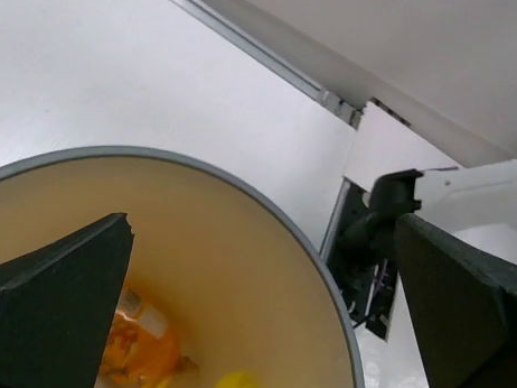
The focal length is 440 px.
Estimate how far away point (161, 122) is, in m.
0.56
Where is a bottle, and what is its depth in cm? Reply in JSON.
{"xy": [142, 352], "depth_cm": 36.9}
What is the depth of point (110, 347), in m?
0.36
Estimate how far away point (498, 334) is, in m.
0.08
